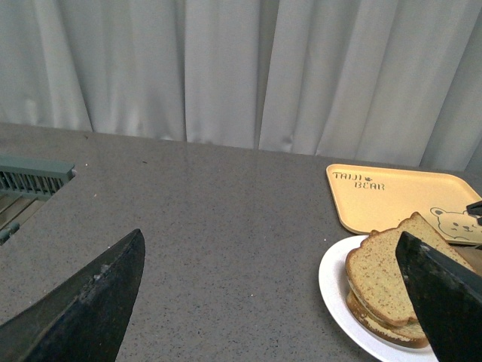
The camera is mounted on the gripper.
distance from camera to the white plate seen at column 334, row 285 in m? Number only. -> 0.394
